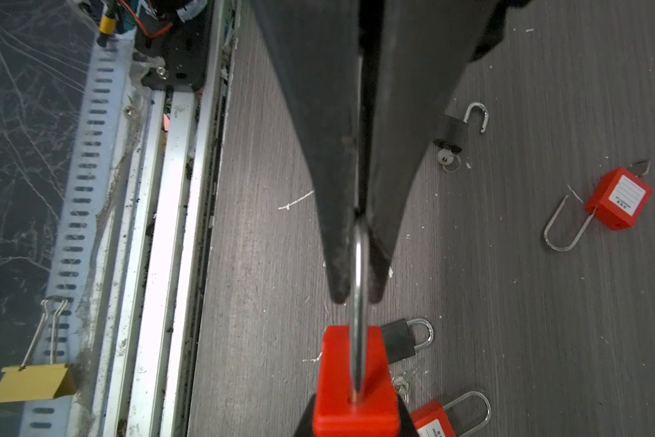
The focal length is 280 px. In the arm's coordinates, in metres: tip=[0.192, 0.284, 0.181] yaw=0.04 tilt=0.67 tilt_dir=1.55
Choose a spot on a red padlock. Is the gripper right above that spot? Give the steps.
Red padlock: at (353, 435)
Where the gripper would land: (351, 406)
Gap right in the image ≈ -0.002 m
Gap up in the image ≈ 0.002 m
Image right, in the arm's axes = (cos(yaw), sin(yaw)) = (cos(0.04), sin(0.04)) = (0.999, 0.040)
Image up, in the arm's axes = (-sin(yaw), cos(yaw)) = (-0.040, 0.999)
Move = gap right · image right + gap up · image up = -0.002 · (0.999, 0.040) + 0.002 · (-0.040, 0.999) = (-0.002, 0.002) m
New position = tip + move = (0.192, 0.284) + (-0.002, 0.002) = (0.190, 0.286) m
Length of the move = √((-0.002)² + 0.002²) = 0.003 m
Lined up (within 0.02 m)? 0.003 < 0.02, so yes
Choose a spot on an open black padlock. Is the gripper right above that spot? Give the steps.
Open black padlock: at (452, 127)
Where the gripper would land: (351, 406)
Gap right in the image ≈ 0.111 m
Gap up in the image ≈ 0.202 m
Image right, in the arm's axes = (cos(yaw), sin(yaw)) = (cos(0.04), sin(0.04)) = (0.999, 0.040)
Image up, in the arm's axes = (-sin(yaw), cos(yaw)) = (-0.040, 0.999)
Move = gap right · image right + gap up · image up = 0.111 · (0.999, 0.040) + 0.202 · (-0.040, 0.999) = (0.103, 0.206) m
New position = tip + move = (0.192, 0.284) + (0.103, 0.206) = (0.295, 0.490) m
Length of the move = √(0.103² + 0.206²) = 0.230 m
Lined up (within 0.02 m)? 0.230 ≥ 0.02, so no
